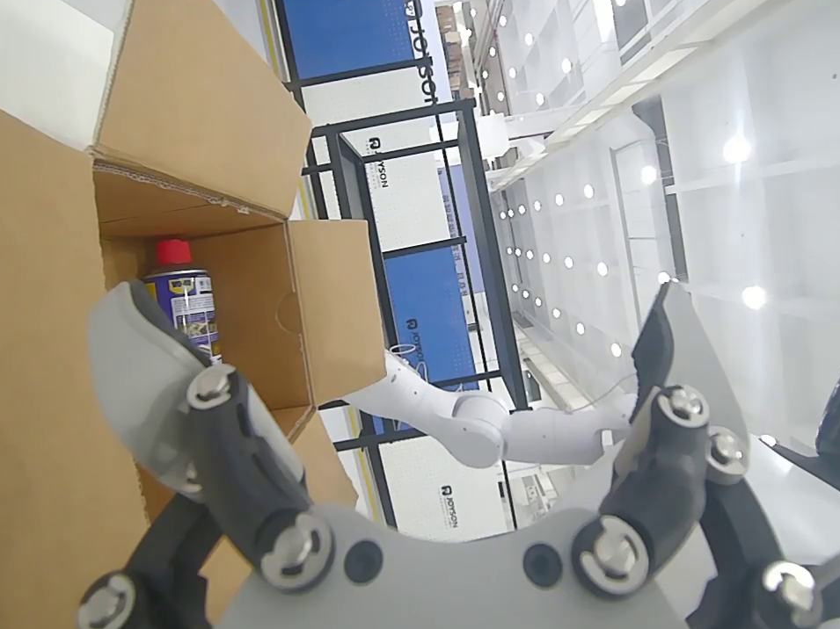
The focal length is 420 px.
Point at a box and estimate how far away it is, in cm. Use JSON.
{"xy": [31, 502], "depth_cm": 12.8}
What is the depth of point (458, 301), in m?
3.376
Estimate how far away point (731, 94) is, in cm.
392.2
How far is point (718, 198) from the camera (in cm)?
414.2
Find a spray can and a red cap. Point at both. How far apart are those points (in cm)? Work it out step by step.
Spray can: pixel (179, 286), depth ~ 42.6 cm
Red cap: pixel (167, 250), depth ~ 43.2 cm
Offset in the image plane ~ 4.1 cm
Depth offset = 43.2 - 42.6 = 0.6 cm
Straight-line distance = sqrt(offset in the image plane**2 + depth offset**2) = sqrt(4.1**2 + 0.6**2) = 4.1 cm
